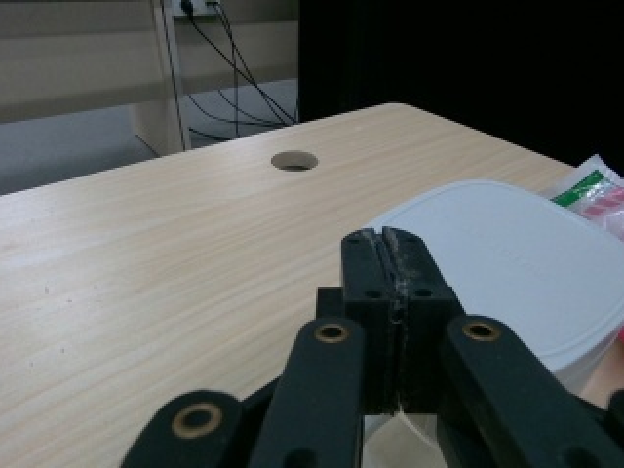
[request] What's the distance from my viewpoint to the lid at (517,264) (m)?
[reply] Approx. 0.122 m
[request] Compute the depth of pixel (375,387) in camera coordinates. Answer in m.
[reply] Approx. 0.085 m
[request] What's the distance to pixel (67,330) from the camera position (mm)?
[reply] Approx. 255 mm
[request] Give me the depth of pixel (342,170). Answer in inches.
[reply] Approx. 17.1 in
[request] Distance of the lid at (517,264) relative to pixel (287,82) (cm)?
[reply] Approx. 180.1 cm
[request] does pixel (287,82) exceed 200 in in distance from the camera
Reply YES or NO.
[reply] NO
